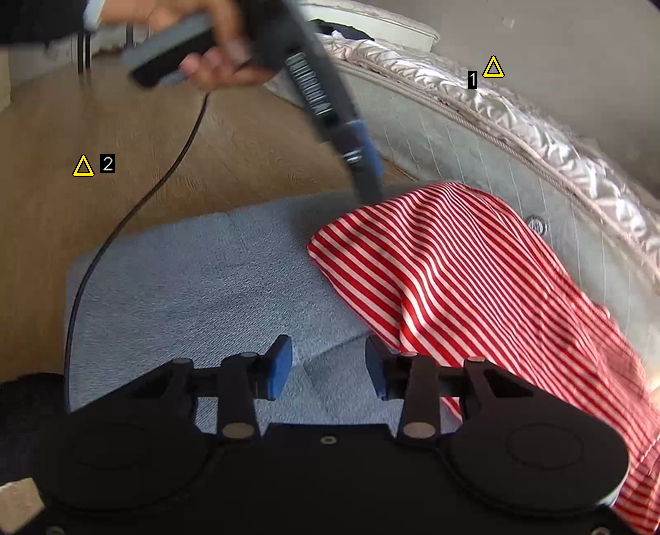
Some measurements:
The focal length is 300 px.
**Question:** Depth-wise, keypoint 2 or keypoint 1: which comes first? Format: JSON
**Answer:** {"answer": "keypoint 2"}

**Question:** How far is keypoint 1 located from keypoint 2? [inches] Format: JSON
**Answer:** {"answer_in": 105.1}

